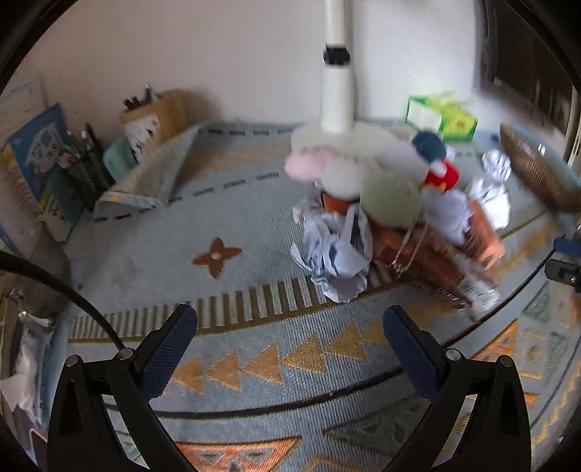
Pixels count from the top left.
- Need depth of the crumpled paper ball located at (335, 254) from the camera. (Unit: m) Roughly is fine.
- approx. 0.11 m
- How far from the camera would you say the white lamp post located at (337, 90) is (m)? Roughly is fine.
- approx. 0.24 m
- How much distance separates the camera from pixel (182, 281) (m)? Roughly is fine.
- approx. 0.17 m
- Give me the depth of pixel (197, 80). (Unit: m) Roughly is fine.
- approx. 0.25 m
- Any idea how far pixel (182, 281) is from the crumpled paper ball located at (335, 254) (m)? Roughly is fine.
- approx. 0.13 m
